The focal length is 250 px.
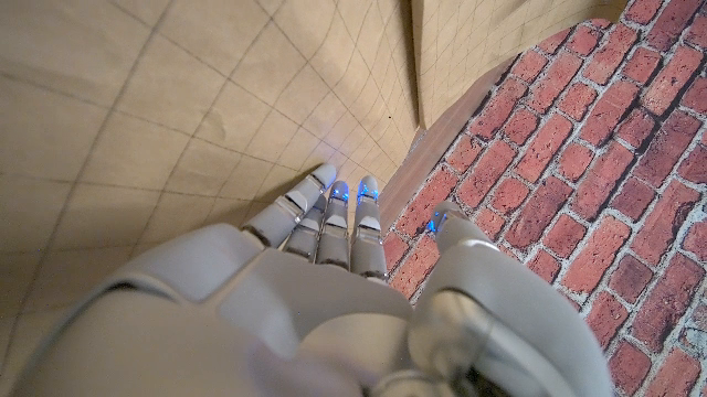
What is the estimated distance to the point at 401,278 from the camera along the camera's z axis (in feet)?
1.917
